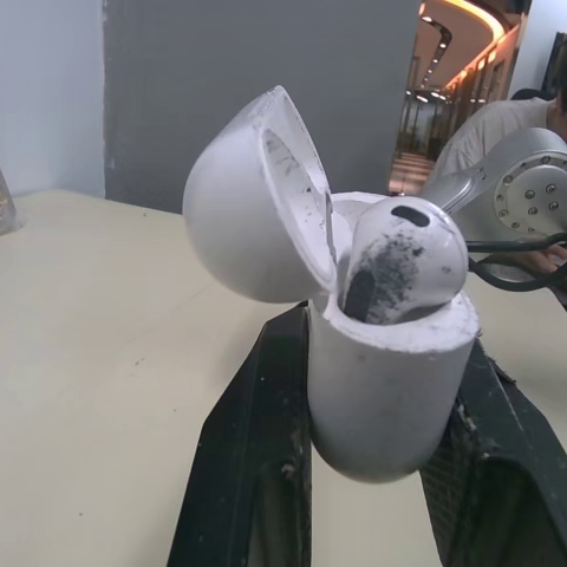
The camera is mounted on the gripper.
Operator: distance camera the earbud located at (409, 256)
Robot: Approx. 0.06 meters
